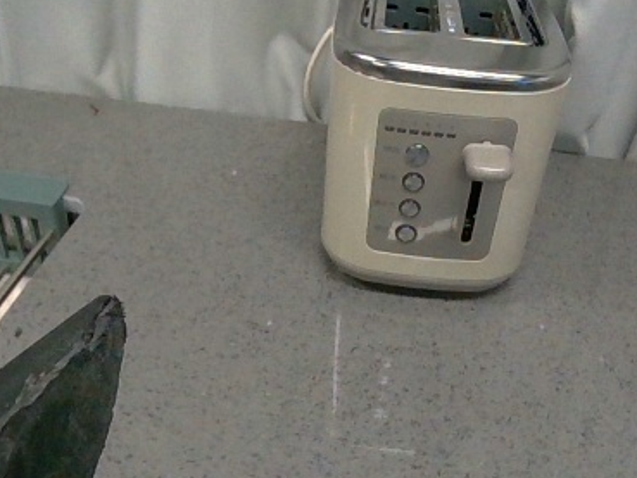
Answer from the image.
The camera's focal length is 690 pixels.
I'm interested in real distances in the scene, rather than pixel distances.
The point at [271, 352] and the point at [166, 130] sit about 31.3 cm from each other.
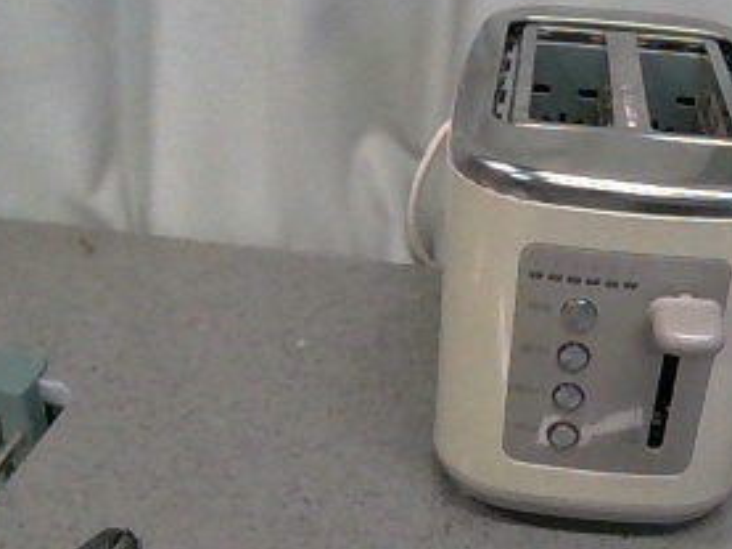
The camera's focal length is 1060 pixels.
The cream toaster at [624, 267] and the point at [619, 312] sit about 2.0 cm from each other.
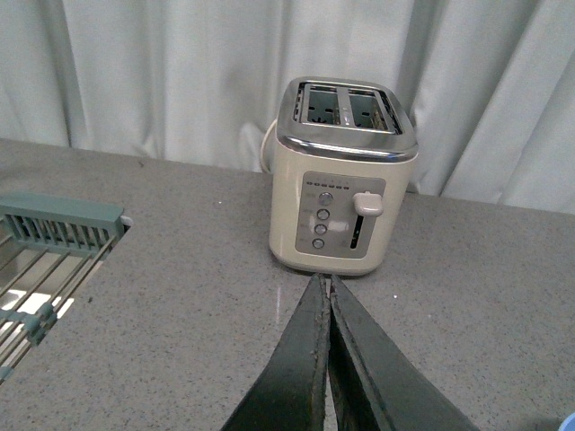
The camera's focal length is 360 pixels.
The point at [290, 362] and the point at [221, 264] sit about 40.0 cm from each other.
